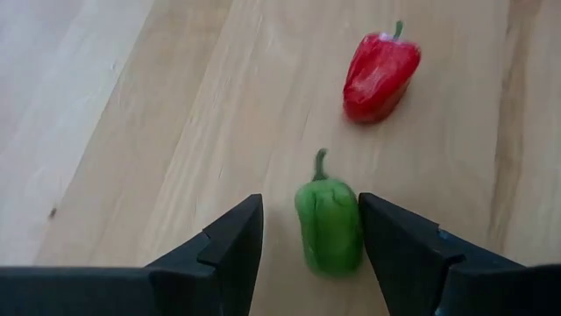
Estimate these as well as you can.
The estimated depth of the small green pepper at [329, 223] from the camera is 101 mm.
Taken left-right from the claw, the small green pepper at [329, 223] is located 6 mm to the right.
